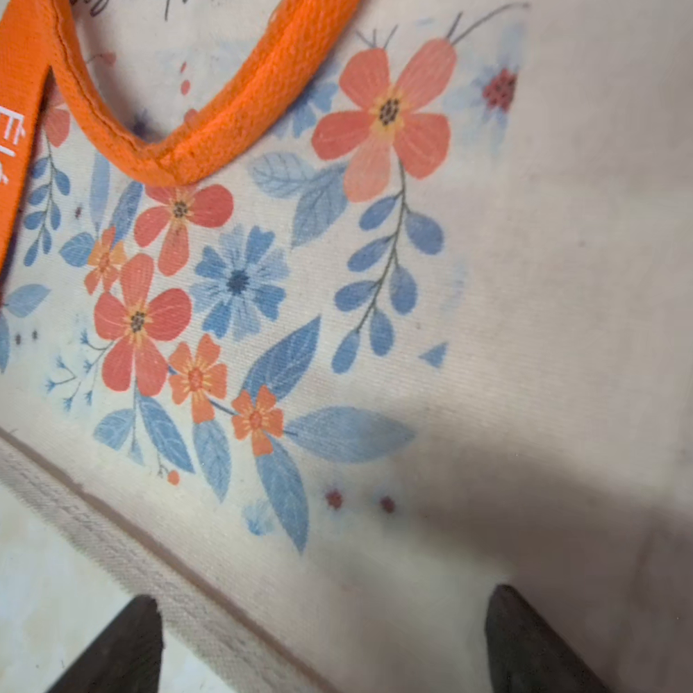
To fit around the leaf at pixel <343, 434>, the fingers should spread 13 mm.
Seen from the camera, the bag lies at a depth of 117 mm.
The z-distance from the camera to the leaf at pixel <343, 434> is 122 mm.
